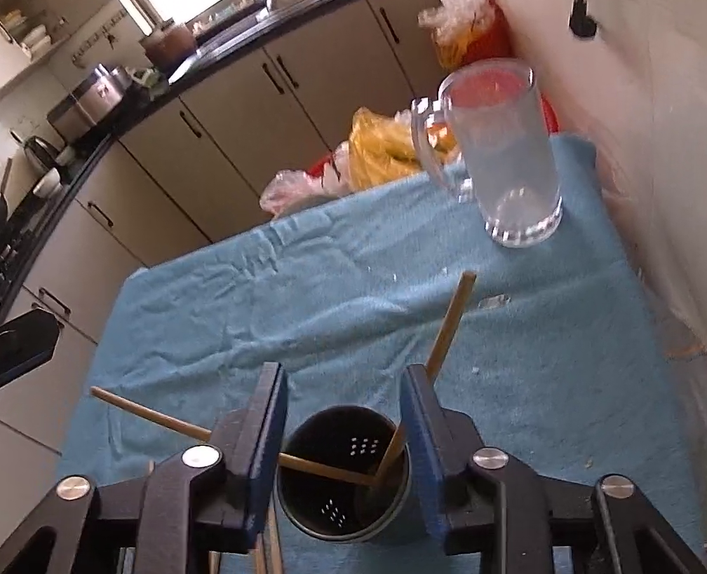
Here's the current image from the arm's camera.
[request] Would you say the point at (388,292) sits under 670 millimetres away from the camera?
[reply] Yep
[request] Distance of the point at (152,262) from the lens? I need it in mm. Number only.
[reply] 1548
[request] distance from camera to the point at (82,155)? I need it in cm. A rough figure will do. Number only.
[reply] 143
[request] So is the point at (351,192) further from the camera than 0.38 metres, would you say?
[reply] Yep
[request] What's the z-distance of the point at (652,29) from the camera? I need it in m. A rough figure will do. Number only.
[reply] 0.28
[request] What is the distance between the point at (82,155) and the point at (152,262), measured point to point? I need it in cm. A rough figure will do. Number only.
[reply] 54
